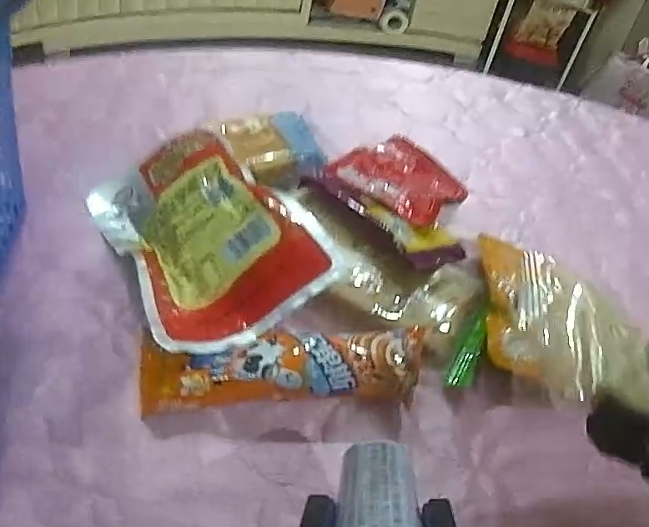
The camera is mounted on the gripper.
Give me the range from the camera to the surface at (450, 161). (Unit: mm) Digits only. 320
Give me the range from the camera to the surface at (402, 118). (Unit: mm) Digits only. 351
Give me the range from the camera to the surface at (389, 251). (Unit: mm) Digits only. 233
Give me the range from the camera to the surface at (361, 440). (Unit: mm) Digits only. 174
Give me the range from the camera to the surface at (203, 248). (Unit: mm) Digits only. 212
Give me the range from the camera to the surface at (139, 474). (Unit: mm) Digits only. 154
